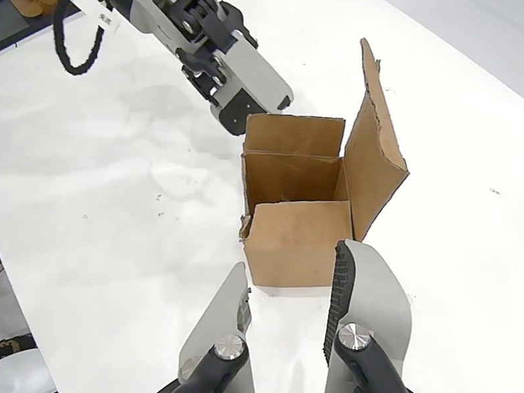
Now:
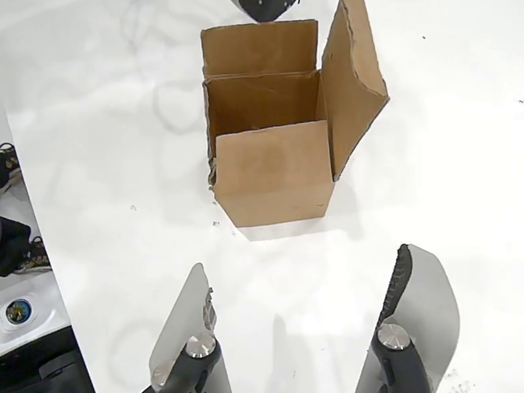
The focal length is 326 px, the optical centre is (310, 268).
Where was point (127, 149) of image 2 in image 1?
[79, 174]
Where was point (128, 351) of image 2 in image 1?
[89, 342]
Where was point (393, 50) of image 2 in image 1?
[292, 74]
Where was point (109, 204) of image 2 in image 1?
[65, 219]
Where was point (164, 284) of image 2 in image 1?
[122, 274]
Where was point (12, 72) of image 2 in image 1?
out of view
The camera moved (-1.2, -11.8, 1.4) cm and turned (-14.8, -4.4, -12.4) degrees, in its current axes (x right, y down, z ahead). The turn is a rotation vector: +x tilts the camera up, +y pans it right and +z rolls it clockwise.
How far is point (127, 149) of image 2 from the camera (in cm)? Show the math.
In image 1: (79, 174)
Lens distortion: small
Corrected for the turn = (79, 174) rotated by (14.8, 4.4, 12.4) degrees = (123, 30)
Disparity in y = 30 - 149 = -119 px
Pixels from centre = 30 - 268 = -238 px
Depth = (focal length * move down - pixels from centre * move ahead) / disparity = (326 * (-11.8) - (-238) * 1.4) / (-119) = (-3846.8 - (-333.2)) / (-119) = -3513.6 / (-119) = 29.5 cm
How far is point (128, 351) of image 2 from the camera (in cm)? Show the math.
In image 1: (89, 342)
Lens distortion: small
Corrected for the turn = (89, 342) rotated by (14.8, 4.4, 12.4) degrees = (124, 212)
Disparity in y = 212 - 351 = -139 px
Pixels from centre = 212 - 268 = -56 px
Depth = (focal length * move down - pixels from centre * move ahead) / disparity = (326 * (-11.8) - (-56) * 1.4) / (-139) = (-3846.8 - (-78.4)) / (-139) = -3768.4 / (-139) = 27.1 cm
